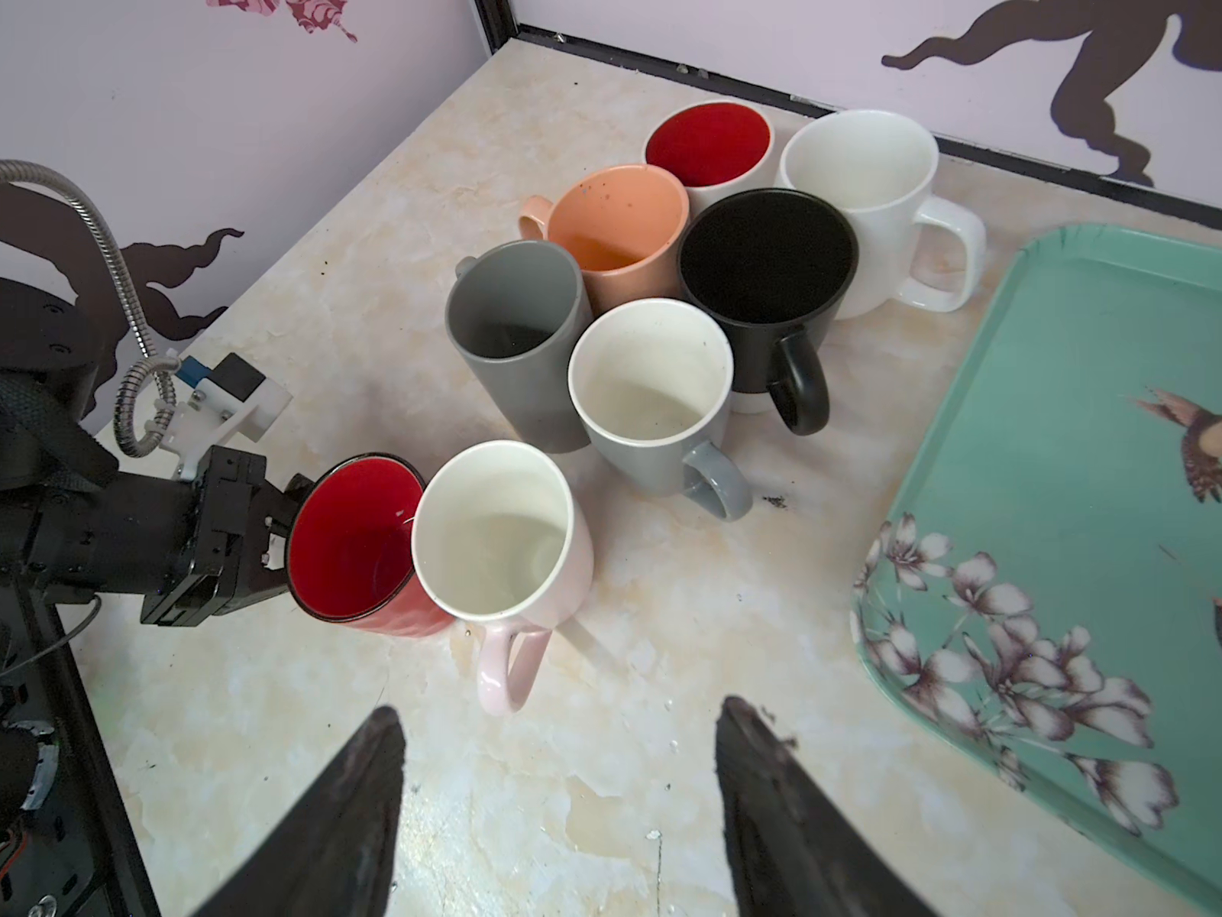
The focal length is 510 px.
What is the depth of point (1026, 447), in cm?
28.4
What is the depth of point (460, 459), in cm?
26.0
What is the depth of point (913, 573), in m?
0.273
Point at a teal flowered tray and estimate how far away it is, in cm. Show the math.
Pixel: (1083, 609)
Edges: (1081, 226), (1081, 831)
Size in pixels = 831 - 226 = 605 px
Real size ≈ 31.2 cm
Depth = focal length · real size / size in pixels = 510 · 31.2 / 605 = 26.3 cm
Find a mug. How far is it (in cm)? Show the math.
Pixel: (859, 157)
Edges: (839, 111), (927, 309)
Size in pixels = √((927 - 839)² + (309 - 111)²) = 217 px
Real size ≈ 12.6 cm
Depth = focal length · real size / size in pixels = 510 · 12.6 / 217 = 29.6 cm
